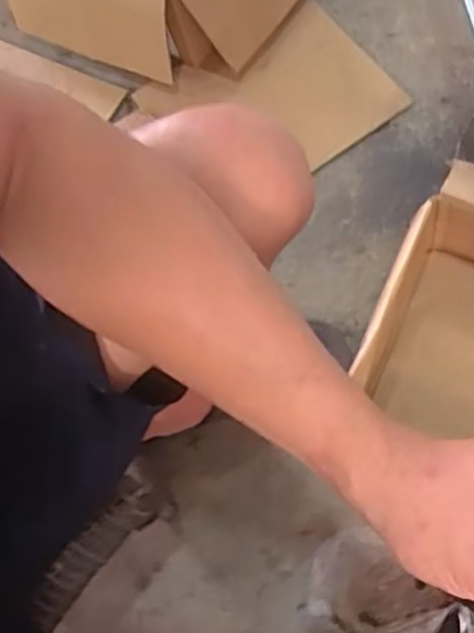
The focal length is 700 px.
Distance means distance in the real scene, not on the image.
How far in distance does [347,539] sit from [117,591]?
25.1 cm

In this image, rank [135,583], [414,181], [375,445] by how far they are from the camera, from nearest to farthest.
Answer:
1. [375,445]
2. [135,583]
3. [414,181]

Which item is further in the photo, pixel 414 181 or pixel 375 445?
pixel 414 181

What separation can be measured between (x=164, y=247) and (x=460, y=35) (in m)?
0.771

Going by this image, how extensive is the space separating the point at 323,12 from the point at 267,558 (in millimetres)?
765

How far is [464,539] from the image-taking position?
281 mm

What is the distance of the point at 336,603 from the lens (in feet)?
2.372

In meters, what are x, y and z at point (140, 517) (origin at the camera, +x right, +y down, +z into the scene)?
(-0.078, 0.171, 0.642)

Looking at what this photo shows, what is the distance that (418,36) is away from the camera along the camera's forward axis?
97.8cm

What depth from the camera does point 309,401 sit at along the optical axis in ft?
1.080

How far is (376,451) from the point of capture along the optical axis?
0.318 meters

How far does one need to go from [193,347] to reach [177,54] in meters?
0.776

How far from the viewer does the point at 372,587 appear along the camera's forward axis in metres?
0.740

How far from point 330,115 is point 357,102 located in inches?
1.64

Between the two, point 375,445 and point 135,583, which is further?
point 135,583

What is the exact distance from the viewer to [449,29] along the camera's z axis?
951mm

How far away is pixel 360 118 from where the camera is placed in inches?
37.02

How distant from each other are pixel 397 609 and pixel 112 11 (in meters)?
0.852

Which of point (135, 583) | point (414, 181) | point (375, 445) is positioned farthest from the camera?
point (414, 181)

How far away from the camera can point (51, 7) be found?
3.488ft

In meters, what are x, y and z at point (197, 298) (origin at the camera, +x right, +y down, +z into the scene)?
(-0.017, -0.009, 0.343)

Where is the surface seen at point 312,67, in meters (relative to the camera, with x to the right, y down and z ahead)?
(0.110, -0.357, 0.988)
